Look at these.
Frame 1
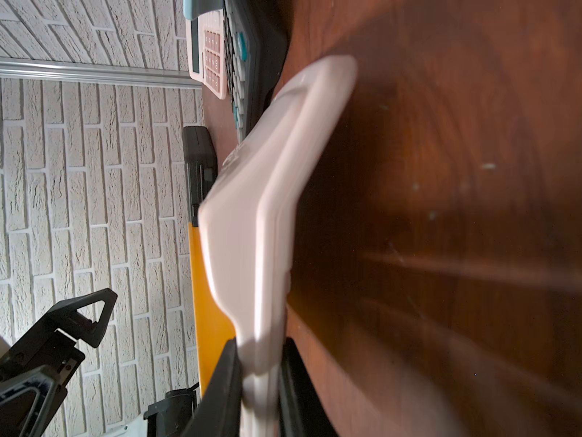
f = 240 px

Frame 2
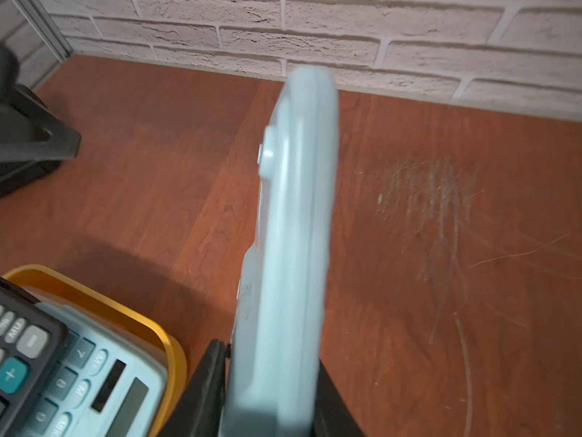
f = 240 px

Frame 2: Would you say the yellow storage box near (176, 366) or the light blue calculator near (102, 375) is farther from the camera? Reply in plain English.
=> Of the yellow storage box near (176, 366) and the light blue calculator near (102, 375), the camera is farther from the yellow storage box.
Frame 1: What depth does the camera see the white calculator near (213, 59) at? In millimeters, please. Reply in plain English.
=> The z-distance from the camera to the white calculator near (213, 59) is 304 millimetres.
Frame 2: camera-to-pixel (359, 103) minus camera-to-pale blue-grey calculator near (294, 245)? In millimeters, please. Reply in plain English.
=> Compared with the pale blue-grey calculator near (294, 245), pixel (359, 103) is farther from the lens by 397 millimetres.
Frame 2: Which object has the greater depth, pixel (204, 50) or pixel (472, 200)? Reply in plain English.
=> Of the two, pixel (204, 50) and pixel (472, 200), the farther is pixel (204, 50).
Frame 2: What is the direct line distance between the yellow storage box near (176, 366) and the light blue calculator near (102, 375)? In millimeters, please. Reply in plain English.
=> The distance of the yellow storage box near (176, 366) from the light blue calculator near (102, 375) is about 56 millimetres.
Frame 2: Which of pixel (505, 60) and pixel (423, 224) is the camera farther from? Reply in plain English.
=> Of the pair pixel (505, 60) and pixel (423, 224), the one farther out is pixel (505, 60).
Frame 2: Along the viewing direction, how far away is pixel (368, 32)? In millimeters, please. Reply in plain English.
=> The range from the camera to pixel (368, 32) is 433 millimetres.
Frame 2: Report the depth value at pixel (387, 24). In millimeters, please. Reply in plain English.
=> Along the camera's viewing axis, pixel (387, 24) is 420 millimetres out.
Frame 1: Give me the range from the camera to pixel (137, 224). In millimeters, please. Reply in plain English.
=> Along the camera's viewing axis, pixel (137, 224) is 674 millimetres out.
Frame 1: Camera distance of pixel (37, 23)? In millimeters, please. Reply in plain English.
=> The camera is separated from pixel (37, 23) by 473 millimetres.
